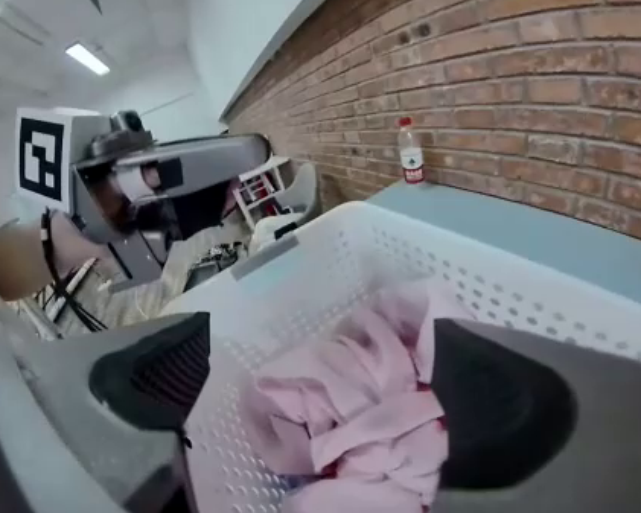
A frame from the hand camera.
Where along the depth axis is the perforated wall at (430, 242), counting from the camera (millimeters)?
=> Roughly 191 mm.
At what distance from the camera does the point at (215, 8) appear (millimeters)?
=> Roughly 918 mm.
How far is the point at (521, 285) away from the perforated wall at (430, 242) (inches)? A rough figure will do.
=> Roughly 3 in.
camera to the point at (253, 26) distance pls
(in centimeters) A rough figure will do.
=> Roughly 73 cm.
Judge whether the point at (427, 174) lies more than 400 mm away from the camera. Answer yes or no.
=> Yes.
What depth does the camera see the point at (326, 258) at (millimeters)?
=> Roughly 277 mm.
